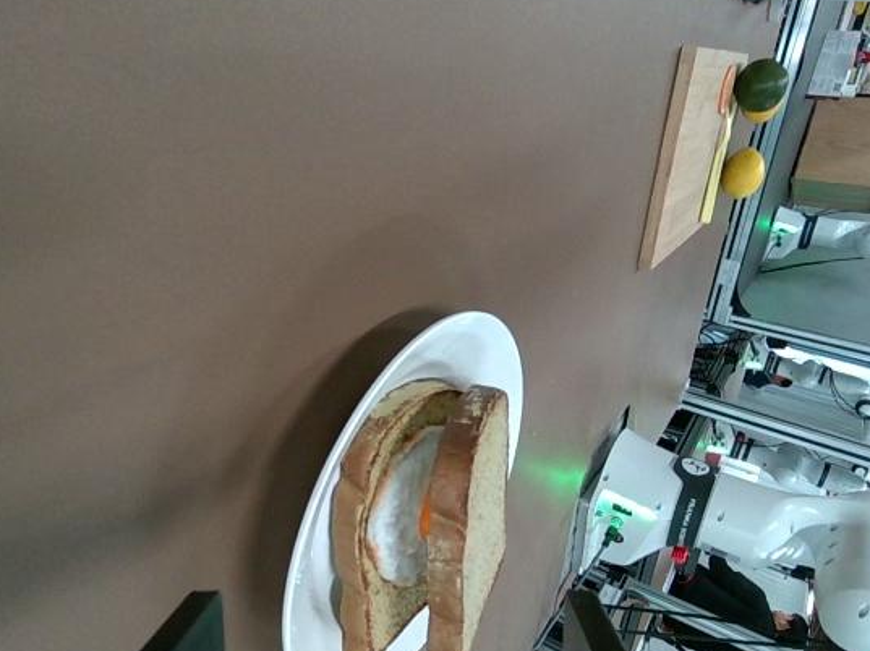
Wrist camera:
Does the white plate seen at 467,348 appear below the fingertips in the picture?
No

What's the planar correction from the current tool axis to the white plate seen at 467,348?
Right by 2.8cm / up by 5.8cm

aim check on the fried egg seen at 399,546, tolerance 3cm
No

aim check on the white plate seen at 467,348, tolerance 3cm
No

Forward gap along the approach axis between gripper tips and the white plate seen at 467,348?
19.9cm

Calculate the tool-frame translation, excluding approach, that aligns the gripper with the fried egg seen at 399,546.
Left by 0.8cm / down by 4.3cm

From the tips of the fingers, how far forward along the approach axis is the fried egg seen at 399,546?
15.9cm

